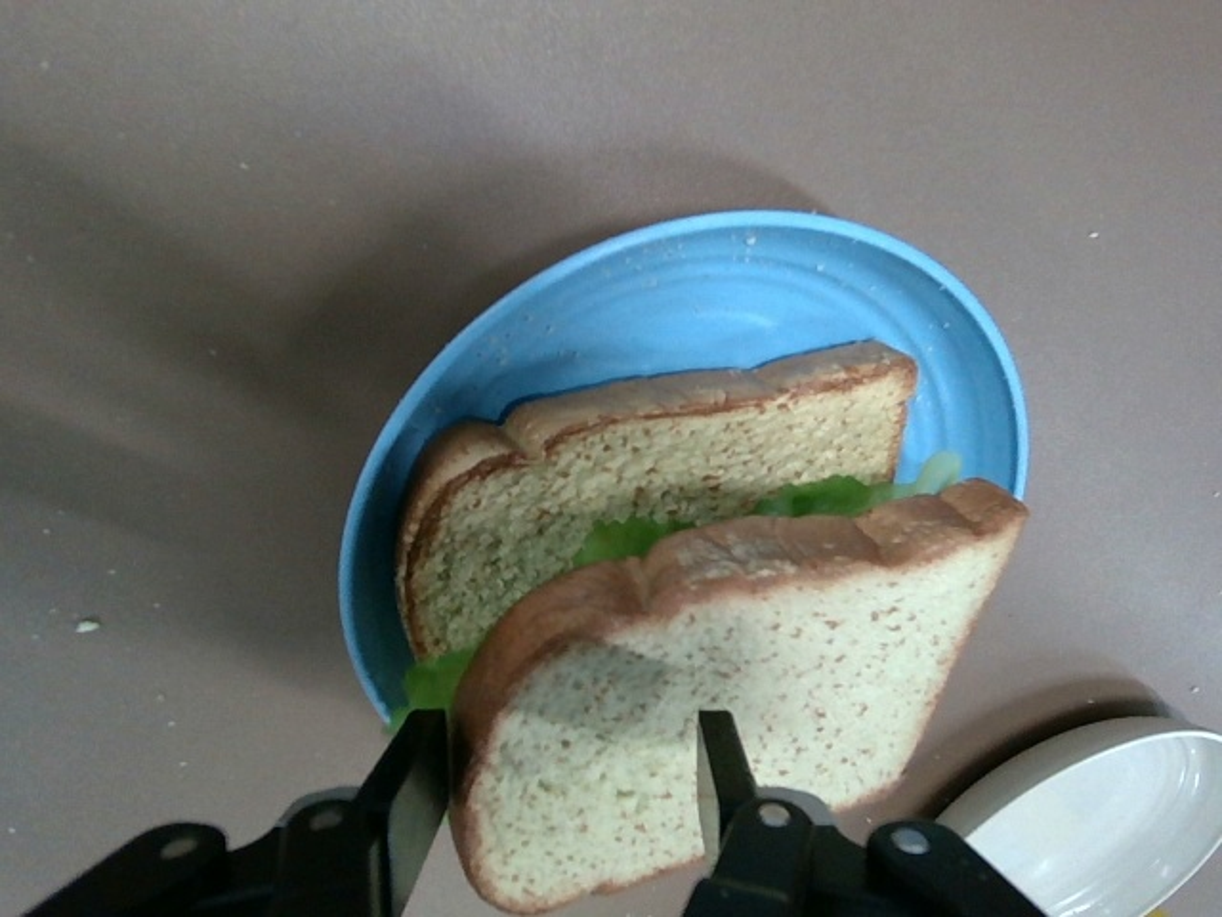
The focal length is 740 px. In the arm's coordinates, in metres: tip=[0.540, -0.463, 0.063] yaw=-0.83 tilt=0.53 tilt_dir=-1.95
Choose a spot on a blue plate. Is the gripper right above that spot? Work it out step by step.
Blue plate: at (745, 287)
Spot straight below the gripper: (571, 746)
Error right in the image: about 0.063 m
Error up in the image: about 0.078 m
Image right, in the arm's axes = (cos(yaw), sin(yaw)) = (cos(-0.83), sin(-0.83)) = (0.675, -0.738)
Image up, in the arm's axes = (-sin(yaw), cos(yaw)) = (0.738, 0.675)
Move = error right * image right + error up * image up = 0.063 * (0.675, -0.738) + 0.078 * (0.738, 0.675) = (0.100, 0.006) m
Target = tip + move = (0.540, -0.463) + (0.100, 0.006) = (0.640, -0.457) m
Distance to move = sqrt(0.100^2 + 0.006^2) = 0.100 m
Lined up (within 0.02 m)? 0.100 >= 0.02, so no
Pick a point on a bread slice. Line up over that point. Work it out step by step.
Bread slice: at (821, 629)
Spot straight below the gripper: (571, 746)
Error right in the image: about 0.062 m
Error up in the image: about 0.014 m
Image right, in the arm's axes = (cos(yaw), sin(yaw)) = (cos(-0.83), sin(-0.83)) = (0.675, -0.738)
Image up, in the arm's axes = (-sin(yaw), cos(yaw)) = (0.738, 0.675)
Move = error right * image right + error up * image up = 0.062 * (0.675, -0.738) + 0.014 * (0.738, 0.675) = (0.052, -0.036) m
Target = tip + move = (0.540, -0.463) + (0.052, -0.036) = (0.592, -0.499) m
Distance to move = sqrt(0.052^2 + (-0.036)^2) = 0.063 m
Lined up before moving (within 0.02 m)? 0.063 >= 0.02, so no
